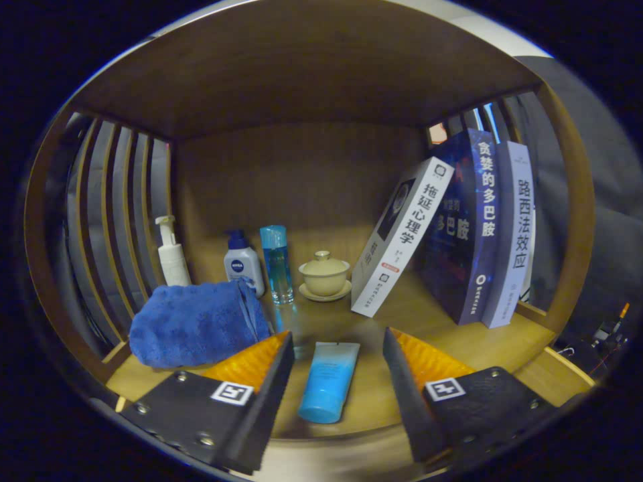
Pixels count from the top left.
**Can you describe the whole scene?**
A gripper with two fingers reaches into a wooden shelf, seen through a wide fisheye lens. Toiletries and a folded blue cloth are on the left, a pale lidded bowl on a saucer is near the middle, and books with Chinese titles lean on the right. A light blue tube lies at the front.

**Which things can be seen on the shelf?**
There is a cloth, some toiletry bottles, a squeeze tube, a lidded bowl on a saucer and three books.

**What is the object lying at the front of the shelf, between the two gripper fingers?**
A light blue squeeze tube

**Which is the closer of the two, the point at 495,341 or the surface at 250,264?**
the point at 495,341

